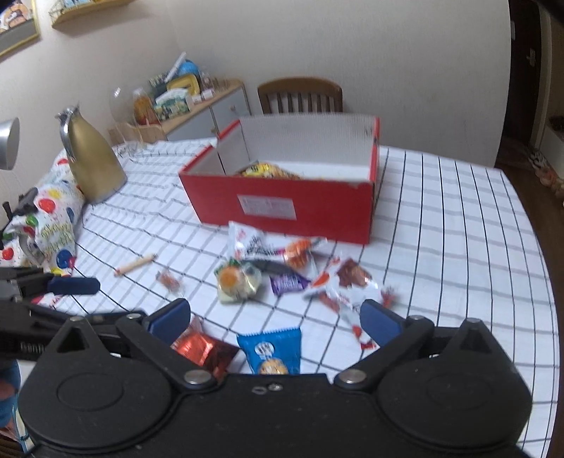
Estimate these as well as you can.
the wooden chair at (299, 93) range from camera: 109.1 cm
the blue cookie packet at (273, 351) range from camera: 24.4 cm
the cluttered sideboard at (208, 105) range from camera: 97.8 cm
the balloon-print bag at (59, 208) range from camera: 44.6 cm
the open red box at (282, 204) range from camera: 33.6 cm
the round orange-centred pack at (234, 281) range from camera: 30.5 cm
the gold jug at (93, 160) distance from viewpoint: 54.2 cm
